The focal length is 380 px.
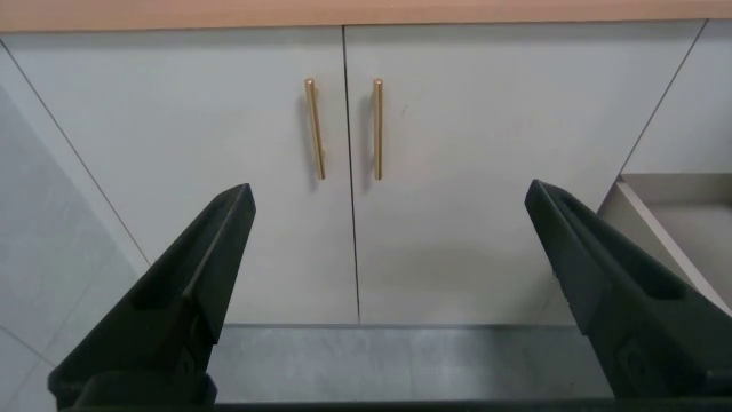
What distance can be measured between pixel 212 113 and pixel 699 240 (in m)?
0.848

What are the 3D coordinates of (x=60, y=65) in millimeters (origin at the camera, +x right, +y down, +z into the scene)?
(-354, -167, 436)

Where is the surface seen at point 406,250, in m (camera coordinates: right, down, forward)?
(0.076, 0.072, 0.663)

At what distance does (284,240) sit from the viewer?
0.644 metres

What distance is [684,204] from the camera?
0.734 m

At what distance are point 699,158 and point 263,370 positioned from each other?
909 millimetres

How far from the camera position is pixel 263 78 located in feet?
1.450

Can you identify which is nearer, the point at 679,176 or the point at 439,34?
the point at 439,34

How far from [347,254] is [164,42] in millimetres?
416

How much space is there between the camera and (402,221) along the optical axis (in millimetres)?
614

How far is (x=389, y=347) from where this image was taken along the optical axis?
2.975ft

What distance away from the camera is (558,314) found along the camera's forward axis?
81.6cm

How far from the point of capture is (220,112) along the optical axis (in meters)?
0.475

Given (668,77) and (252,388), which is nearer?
(668,77)

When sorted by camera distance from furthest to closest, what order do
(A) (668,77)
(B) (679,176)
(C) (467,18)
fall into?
(B) (679,176) → (A) (668,77) → (C) (467,18)

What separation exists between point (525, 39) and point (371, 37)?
0.559ft

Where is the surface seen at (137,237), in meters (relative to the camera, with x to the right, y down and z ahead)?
(-0.391, 0.049, 0.647)

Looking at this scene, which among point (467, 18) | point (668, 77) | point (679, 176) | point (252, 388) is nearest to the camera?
point (467, 18)

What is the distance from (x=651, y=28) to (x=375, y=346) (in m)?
0.785

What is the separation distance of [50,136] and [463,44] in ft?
1.810

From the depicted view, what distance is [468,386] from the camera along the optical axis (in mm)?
845

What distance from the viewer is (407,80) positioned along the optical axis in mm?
445

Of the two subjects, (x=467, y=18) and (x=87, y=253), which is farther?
(x=87, y=253)
